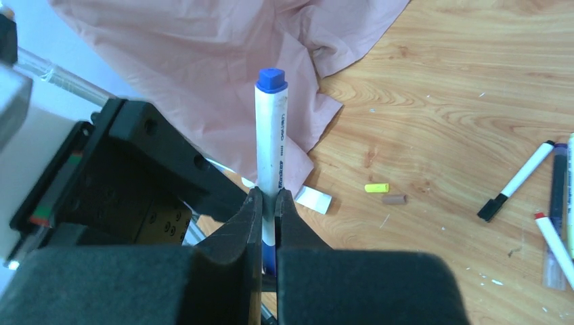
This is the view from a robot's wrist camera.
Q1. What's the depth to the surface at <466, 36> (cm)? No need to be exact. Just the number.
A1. 40

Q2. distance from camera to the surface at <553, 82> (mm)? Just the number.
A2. 318

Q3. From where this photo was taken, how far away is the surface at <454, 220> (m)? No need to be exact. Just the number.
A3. 0.33

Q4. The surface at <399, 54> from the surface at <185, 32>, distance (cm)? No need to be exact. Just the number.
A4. 32

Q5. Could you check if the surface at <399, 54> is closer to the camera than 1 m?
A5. yes

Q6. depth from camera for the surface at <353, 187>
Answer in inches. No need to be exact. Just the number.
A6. 17

